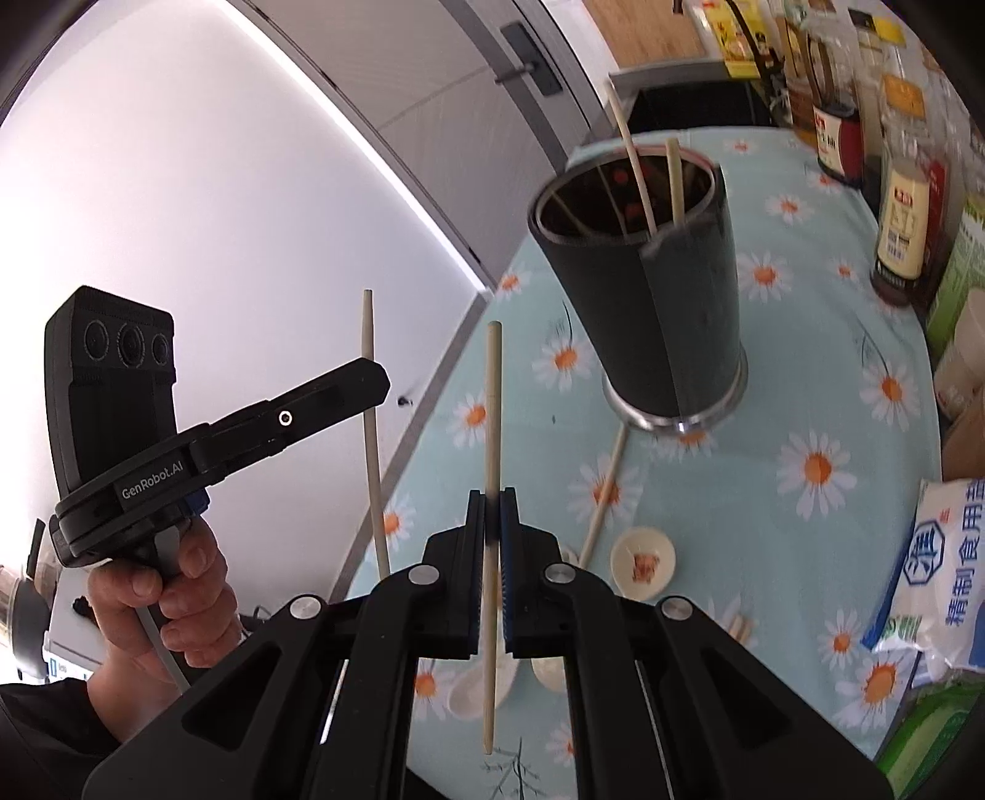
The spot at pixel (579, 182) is 6.1 inches above the table.
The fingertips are 5.6 inches off the table.
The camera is 10.0 inches above the table.
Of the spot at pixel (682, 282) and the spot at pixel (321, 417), the spot at pixel (321, 417) is higher.
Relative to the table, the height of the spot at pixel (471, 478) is 0.0 inches.
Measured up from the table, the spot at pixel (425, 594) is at 7.5 inches.
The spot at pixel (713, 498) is 0.0 inches above the table.
